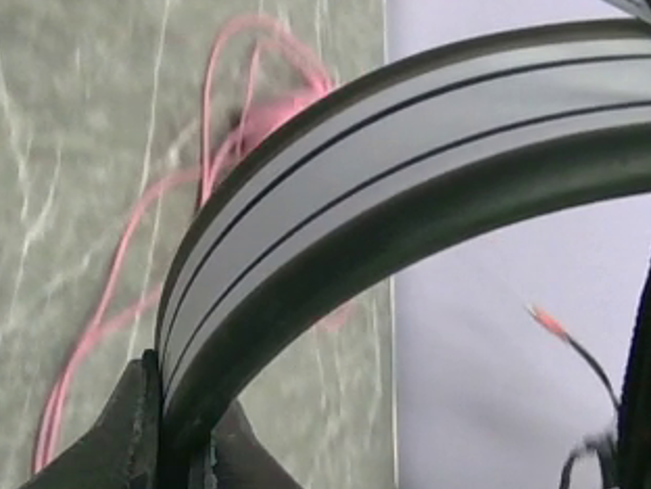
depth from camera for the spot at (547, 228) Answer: About 90.8 cm.
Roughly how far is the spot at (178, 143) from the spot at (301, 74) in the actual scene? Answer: About 19.8 cm.
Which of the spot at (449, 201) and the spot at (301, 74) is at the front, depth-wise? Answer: The spot at (449, 201).
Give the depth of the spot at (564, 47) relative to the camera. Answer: About 10.5 cm.
